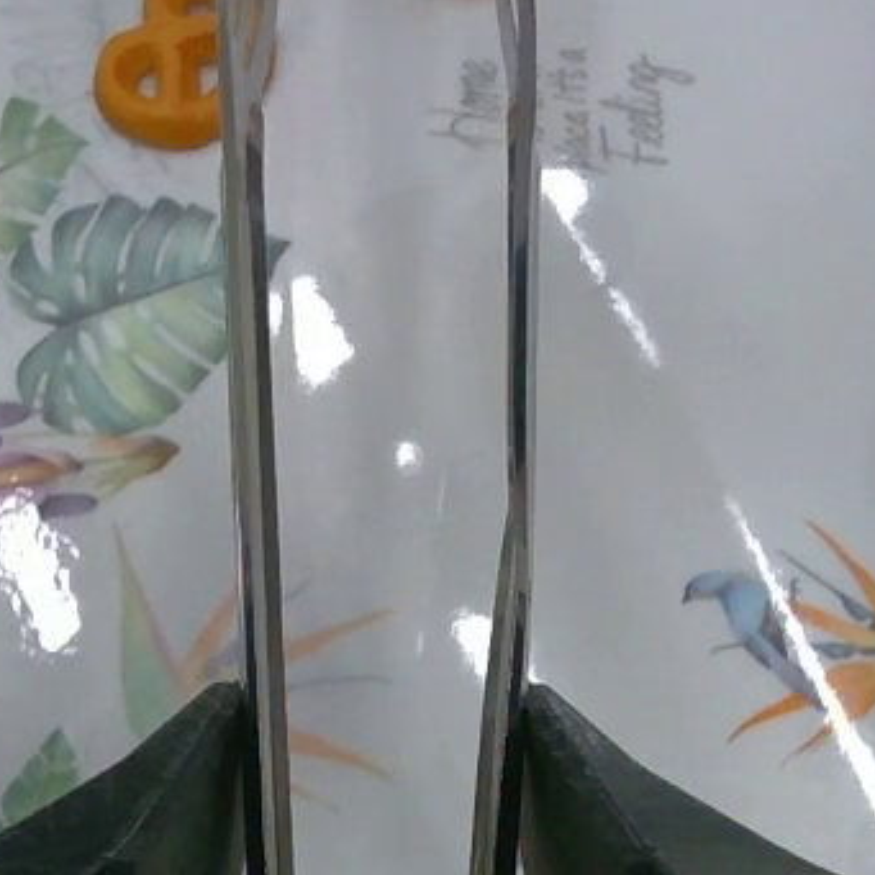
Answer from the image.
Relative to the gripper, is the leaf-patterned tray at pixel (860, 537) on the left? no
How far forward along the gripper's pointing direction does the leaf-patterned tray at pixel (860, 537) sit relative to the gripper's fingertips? Approximately 81 mm.
